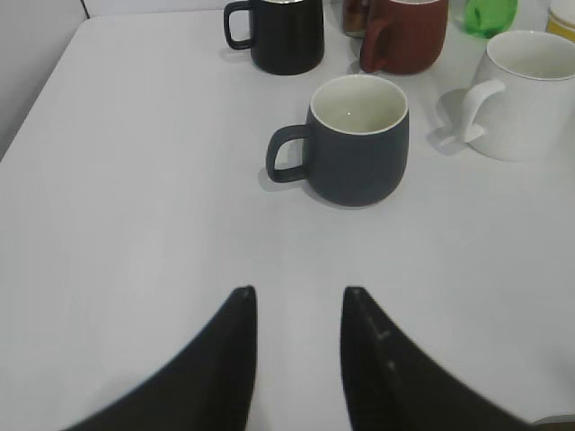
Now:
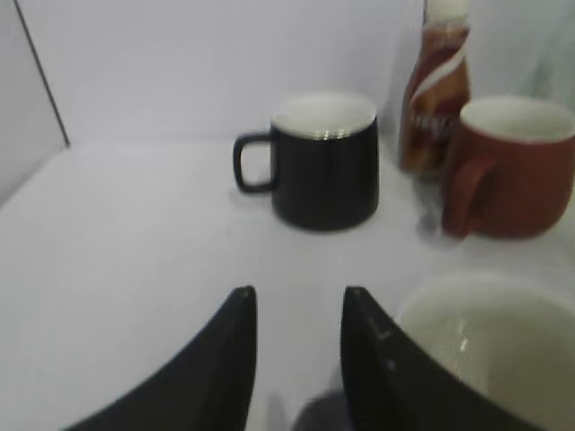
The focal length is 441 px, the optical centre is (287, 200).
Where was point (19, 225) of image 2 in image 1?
[76, 76]
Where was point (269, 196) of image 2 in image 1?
[249, 51]
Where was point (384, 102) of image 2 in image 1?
out of view
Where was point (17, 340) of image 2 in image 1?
[106, 137]
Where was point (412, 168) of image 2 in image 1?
[350, 29]
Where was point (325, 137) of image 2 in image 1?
[286, 2]
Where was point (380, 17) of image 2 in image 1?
out of view
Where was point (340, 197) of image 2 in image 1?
[296, 49]
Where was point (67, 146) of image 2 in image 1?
[88, 18]
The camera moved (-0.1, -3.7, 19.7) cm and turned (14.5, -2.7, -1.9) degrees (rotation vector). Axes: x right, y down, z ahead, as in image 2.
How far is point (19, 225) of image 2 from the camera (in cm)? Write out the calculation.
Same point in image 1: (76, 76)
Lens distortion: small
Corrected for the turn = (76, 76) rotated by (-14.5, 2.7, 1.9) degrees = (111, 186)
Shift in x = 111 − 19 = 92 px
Pixels from centre = 111 − 287 = -176 px
Depth = (focal length × move right − pixels from centre × move ahead) ÷ shift = (441 × (-0.1) − (-176) × 19.7) ÷ 92 = (-44.1 − (-3467.2)) ÷ 92 = 3423.1 ÷ 92 = 37.2 cm
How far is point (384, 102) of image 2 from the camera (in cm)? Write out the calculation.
Same point in image 1: out of view, so can't triangulate
Depth ≈ 48.1 cm
